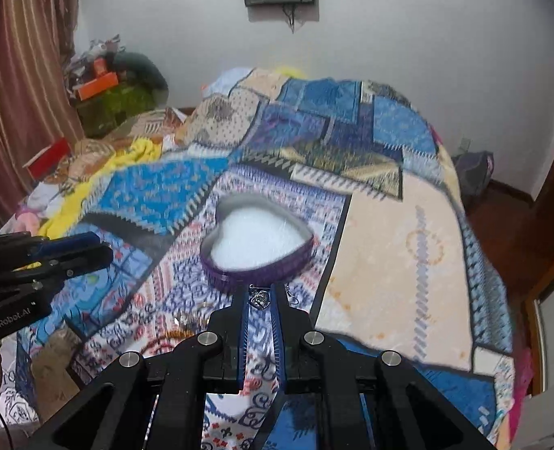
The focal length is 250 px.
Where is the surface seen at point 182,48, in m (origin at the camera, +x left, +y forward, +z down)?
(0.610, 1.307, -1.215)

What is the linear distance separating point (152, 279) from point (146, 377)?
0.626 ft

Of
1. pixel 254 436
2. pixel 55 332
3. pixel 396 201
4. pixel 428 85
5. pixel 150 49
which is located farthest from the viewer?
pixel 150 49

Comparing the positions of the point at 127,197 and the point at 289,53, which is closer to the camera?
the point at 127,197

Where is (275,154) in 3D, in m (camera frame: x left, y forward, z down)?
(0.001, 0.359, -0.103)

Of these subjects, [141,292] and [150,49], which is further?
[150,49]

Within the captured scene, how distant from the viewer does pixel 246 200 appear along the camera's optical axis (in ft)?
0.86

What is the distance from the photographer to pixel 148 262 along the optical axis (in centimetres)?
23.9

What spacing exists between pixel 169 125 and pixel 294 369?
45.52 inches

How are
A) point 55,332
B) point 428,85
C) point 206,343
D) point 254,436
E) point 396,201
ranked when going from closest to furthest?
point 206,343 < point 254,436 < point 55,332 < point 396,201 < point 428,85

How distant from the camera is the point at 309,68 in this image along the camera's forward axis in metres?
1.29

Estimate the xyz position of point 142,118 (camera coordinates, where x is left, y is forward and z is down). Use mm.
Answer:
(671, 1062, -549)

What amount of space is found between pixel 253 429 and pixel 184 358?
99 millimetres

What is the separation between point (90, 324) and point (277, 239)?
8.12 inches

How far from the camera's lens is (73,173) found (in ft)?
2.39

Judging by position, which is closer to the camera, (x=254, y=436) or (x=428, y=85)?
(x=254, y=436)

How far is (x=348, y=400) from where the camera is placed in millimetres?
52

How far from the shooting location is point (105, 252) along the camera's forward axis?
5.73 inches

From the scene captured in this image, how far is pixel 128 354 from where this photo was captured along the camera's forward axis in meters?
0.06

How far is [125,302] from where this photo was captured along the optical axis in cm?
20.7

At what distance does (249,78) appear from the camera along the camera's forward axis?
74.5 centimetres

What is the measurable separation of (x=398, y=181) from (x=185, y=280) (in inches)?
12.78

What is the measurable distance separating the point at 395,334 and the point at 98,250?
0.24m
